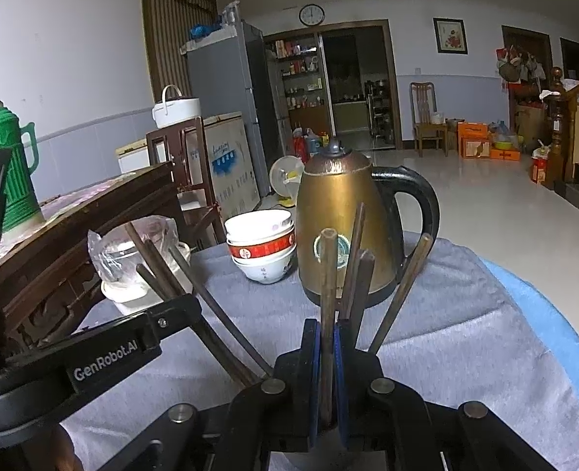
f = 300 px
Give me the depth of the spot at pixel (315, 42). Report lengths in cm.
394 cm

I need to know: is the spot at pixel (438, 332) nearer the camera than the spot at pixel (334, 130) is? Yes or no?
yes

How far does the camera sit from the spot at pixel (540, 300) in cm?
32 cm

